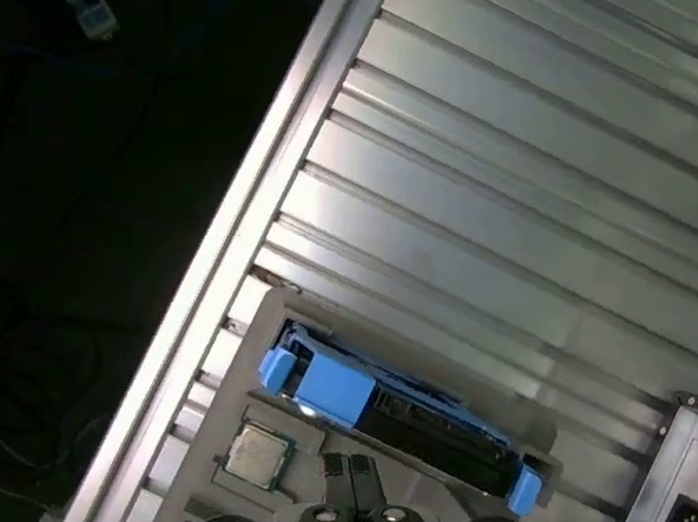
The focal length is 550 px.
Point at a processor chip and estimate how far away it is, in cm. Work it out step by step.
Location: (257, 452)
Edges: (246, 481), (269, 431)
Span in the image = sqrt((269 - 246)**2 + (481 - 431)**2) = 55 px
True span ~ 3.5 cm
Distance = focal length * true span / span in the image = 550 * 3.5 / 55 = 35.0 cm
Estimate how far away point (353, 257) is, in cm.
37.5
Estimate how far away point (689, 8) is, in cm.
38.8
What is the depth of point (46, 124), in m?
1.20
